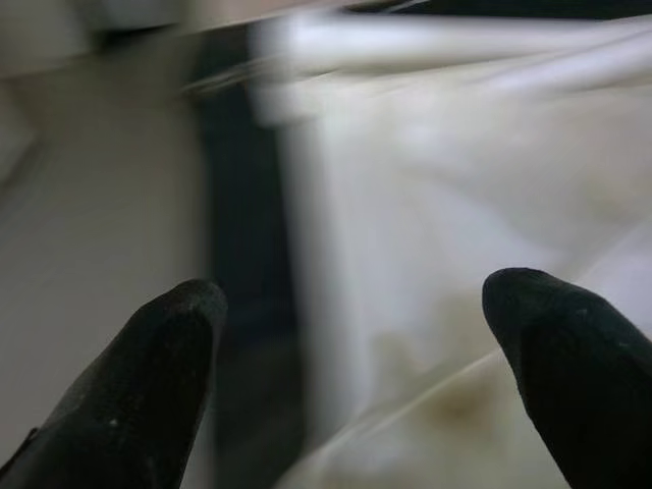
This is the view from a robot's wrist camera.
The distance between the lens and pixel (214, 307) is 3.6 inches.
Relative to the camera, pixel (175, 328) sits at a depth of 2.9 inches.
Looking through the camera, pixel (571, 285) is about 3.2 inches away.
The camera's distance to pixel (637, 372) comes out to 2.4 inches.
As the crow flies, pixel (588, 473) to pixel (175, 328) is 2.9 inches.
From the viewpoint of this photo, pixel (588, 473) is 2.6 inches away.
From where the picture was taken, pixel (198, 408) is about 3.1 inches away.
The estimated distance from pixel (637, 372) to pixel (214, 307) is 3.0 inches.
